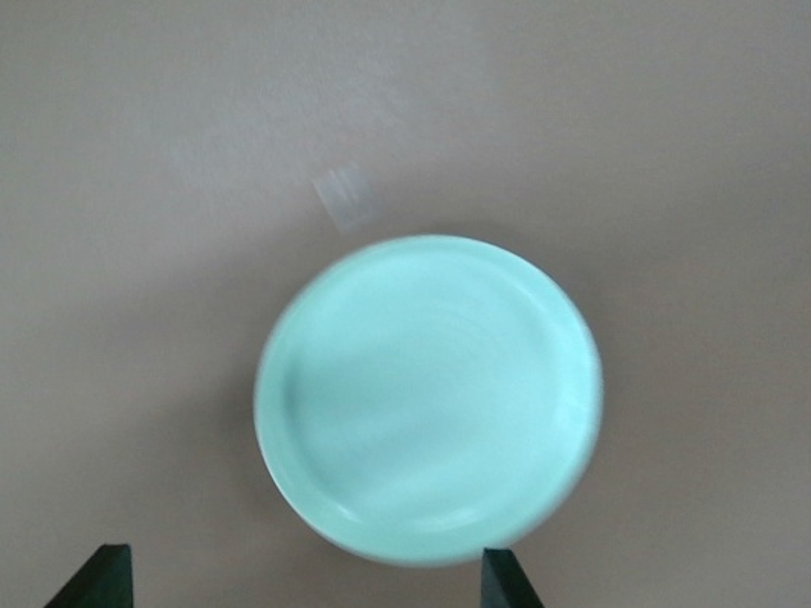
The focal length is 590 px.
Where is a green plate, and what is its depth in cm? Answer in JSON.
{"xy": [431, 399], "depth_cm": 31.5}
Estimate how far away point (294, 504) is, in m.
0.318
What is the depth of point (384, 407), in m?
0.315
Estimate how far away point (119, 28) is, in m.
0.273
